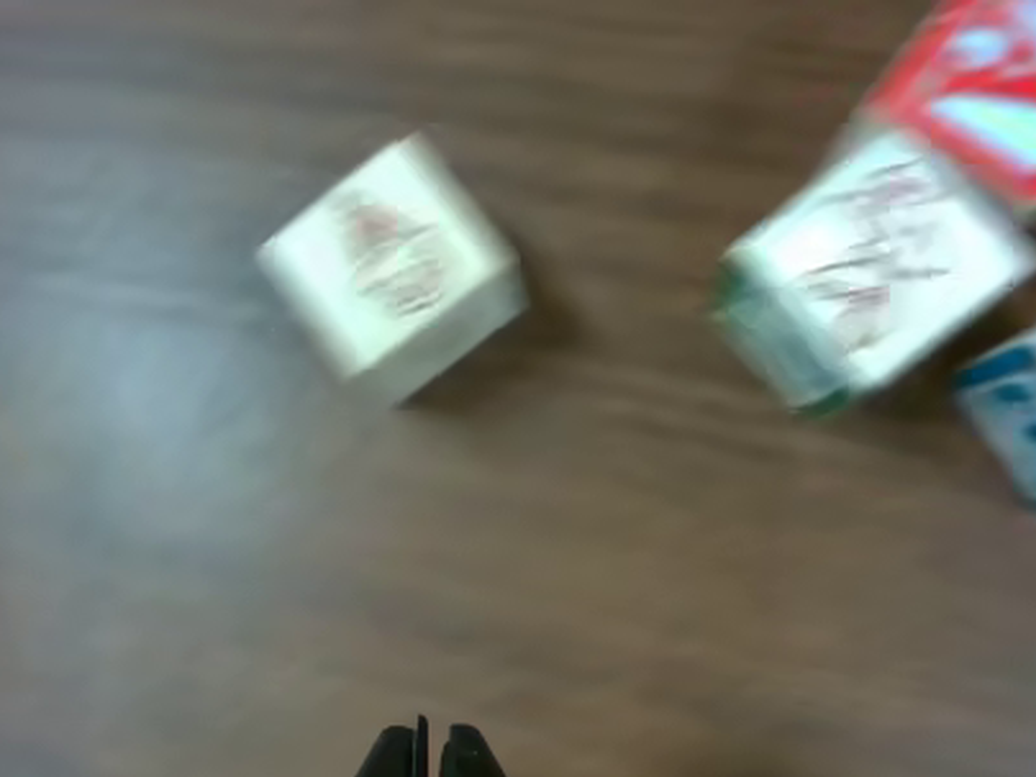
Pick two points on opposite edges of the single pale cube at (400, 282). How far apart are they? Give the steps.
Actual span ≈ 3.7 cm
Edge pixels: (328, 189), (459, 357)
Span in pixels = √((459 - 328)² + (357 - 189)²) = 213 px
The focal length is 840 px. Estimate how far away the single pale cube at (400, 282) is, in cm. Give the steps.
Distance = focal length · actual span / span in pixels = 840 · 3.7 / 213 = 14.6 cm
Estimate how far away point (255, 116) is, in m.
0.17
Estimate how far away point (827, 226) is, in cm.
12.4
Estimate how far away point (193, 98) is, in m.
0.18
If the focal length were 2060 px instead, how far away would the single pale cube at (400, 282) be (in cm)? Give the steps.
Distance = focal length · actual span / span in pixels = 2060 · 3.7 / 213 = 35.8 cm
